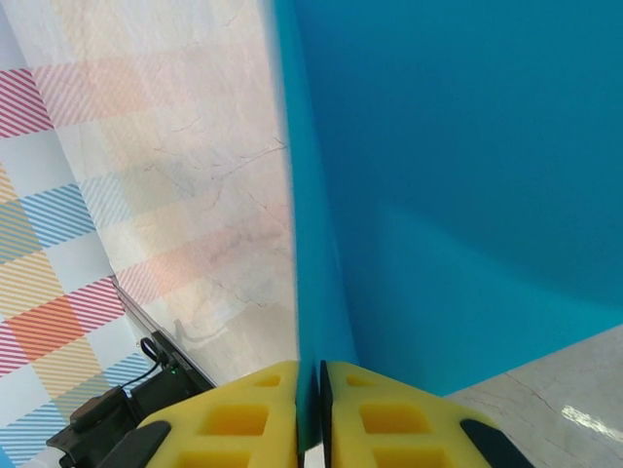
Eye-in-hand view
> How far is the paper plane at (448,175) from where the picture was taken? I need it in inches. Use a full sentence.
Looking through the camera, the paper plane at (448,175) is about 4.2 inches away.
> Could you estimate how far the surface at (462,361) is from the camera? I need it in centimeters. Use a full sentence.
In this image, the depth of the surface at (462,361) is roughly 12.7 centimeters.
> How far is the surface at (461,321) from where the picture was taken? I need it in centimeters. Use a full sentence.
In this image, the depth of the surface at (461,321) is roughly 12.1 centimeters.
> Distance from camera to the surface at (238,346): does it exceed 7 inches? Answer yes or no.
Yes.
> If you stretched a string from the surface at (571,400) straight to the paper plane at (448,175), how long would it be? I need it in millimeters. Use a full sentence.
A straight line from the surface at (571,400) to the paper plane at (448,175) would be 70 millimeters long.
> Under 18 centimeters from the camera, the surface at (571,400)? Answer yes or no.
Yes.
